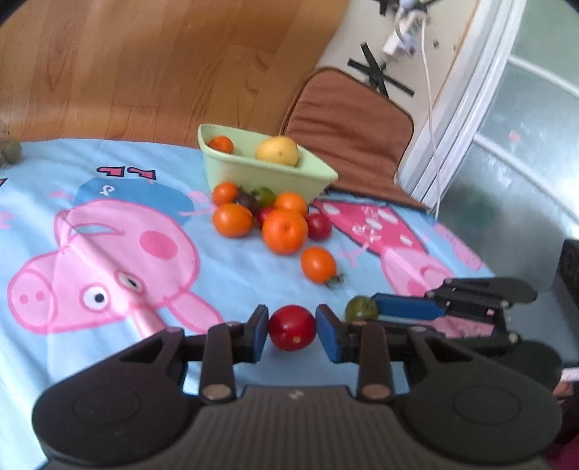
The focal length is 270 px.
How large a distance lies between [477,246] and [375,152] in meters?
0.365

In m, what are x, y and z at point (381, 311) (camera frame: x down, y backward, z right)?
(0.049, -0.198, 0.066)

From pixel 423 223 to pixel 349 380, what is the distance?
0.427 metres

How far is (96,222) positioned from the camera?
0.183 m

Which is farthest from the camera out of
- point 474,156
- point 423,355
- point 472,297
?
point 474,156

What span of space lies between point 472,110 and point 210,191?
2.267 ft

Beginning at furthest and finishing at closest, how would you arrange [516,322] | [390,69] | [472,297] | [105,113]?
1. [390,69]
2. [105,113]
3. [472,297]
4. [516,322]

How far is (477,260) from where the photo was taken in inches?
18.60

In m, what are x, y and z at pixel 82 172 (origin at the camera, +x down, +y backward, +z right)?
(-0.088, -0.229, -0.245)

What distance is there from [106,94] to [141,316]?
41.6 cm

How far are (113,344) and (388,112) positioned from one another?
679 millimetres

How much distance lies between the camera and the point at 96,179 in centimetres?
22.7

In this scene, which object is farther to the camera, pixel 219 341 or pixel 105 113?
pixel 105 113

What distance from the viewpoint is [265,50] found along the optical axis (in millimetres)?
380

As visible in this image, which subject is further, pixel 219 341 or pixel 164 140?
pixel 164 140

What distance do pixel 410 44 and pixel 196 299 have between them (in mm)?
599

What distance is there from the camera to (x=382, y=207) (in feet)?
1.557

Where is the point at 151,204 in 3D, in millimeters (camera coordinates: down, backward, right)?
(-43, -234, -141)

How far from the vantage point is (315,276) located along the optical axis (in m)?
0.224

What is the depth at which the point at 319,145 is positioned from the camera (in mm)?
554

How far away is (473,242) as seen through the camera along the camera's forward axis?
60.3 cm

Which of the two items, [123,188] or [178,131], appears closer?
[123,188]

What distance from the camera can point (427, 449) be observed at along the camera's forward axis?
0.036 meters
